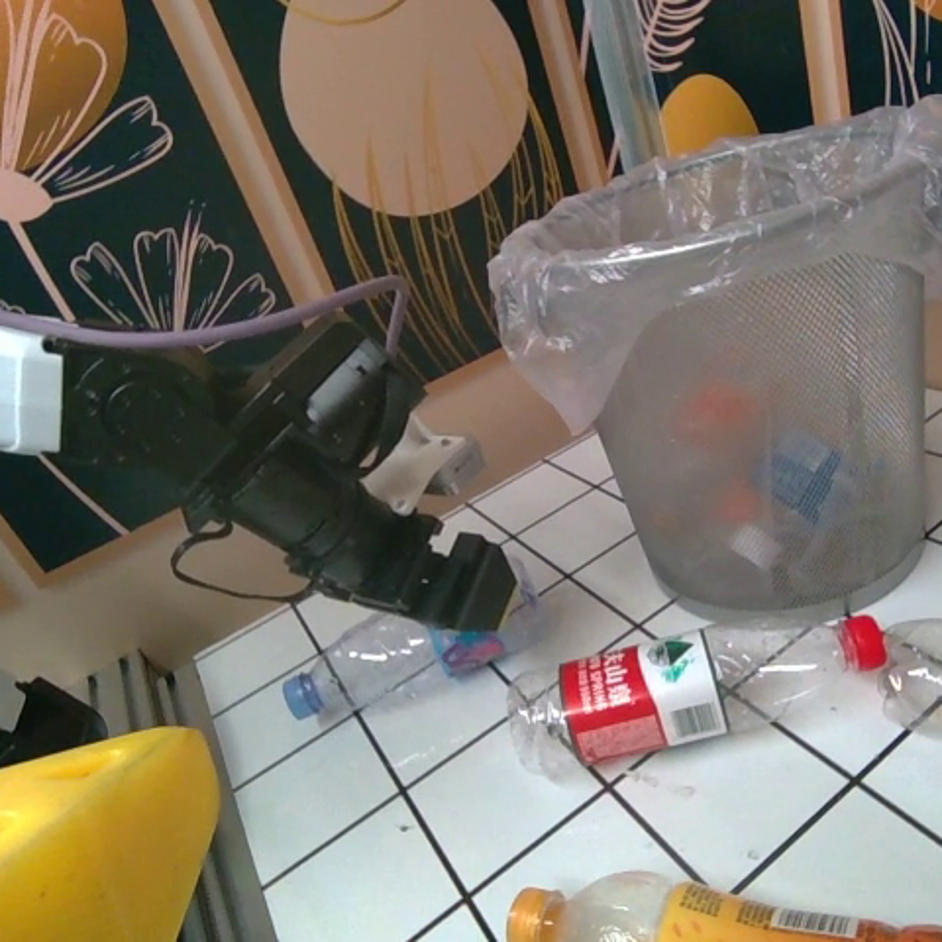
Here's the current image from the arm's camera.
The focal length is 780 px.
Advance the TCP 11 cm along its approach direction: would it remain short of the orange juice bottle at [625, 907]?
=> yes
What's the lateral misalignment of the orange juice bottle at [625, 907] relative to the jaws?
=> Roughly 2.0 cm right.
